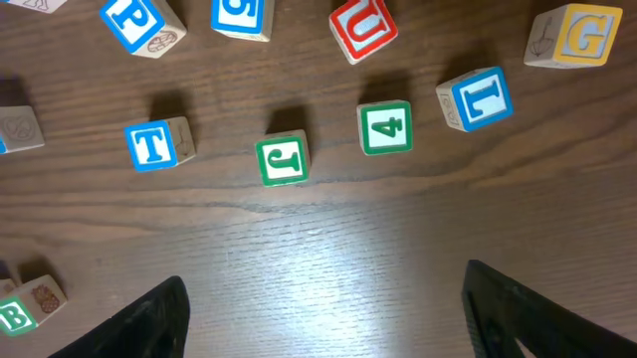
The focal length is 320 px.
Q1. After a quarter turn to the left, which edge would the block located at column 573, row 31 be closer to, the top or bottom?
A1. top

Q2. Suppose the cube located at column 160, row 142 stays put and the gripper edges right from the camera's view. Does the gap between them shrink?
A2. no

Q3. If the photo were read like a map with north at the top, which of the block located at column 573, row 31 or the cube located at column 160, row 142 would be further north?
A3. the block

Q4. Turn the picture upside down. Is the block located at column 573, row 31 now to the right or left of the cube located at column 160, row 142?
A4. left

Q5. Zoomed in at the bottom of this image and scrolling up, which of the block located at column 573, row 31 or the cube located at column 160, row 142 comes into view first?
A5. the cube

